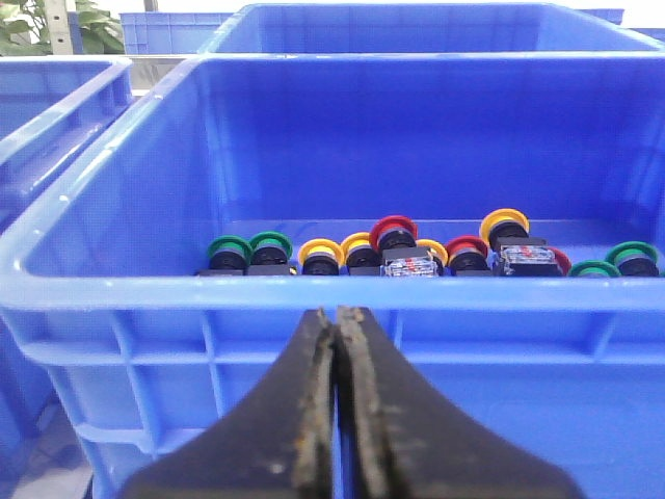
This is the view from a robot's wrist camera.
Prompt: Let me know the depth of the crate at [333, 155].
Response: Roughly 47 centimetres.

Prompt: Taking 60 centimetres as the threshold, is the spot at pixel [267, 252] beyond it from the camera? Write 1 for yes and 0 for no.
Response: 0

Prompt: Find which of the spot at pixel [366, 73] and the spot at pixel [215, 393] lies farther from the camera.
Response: It's the spot at pixel [366, 73].

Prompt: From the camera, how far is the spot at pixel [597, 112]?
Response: Roughly 45 centimetres.

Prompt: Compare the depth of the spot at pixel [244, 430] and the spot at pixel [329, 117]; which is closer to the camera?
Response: I'd say the spot at pixel [244, 430].

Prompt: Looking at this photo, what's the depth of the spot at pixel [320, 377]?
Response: Roughly 9 centimetres from the viewpoint.

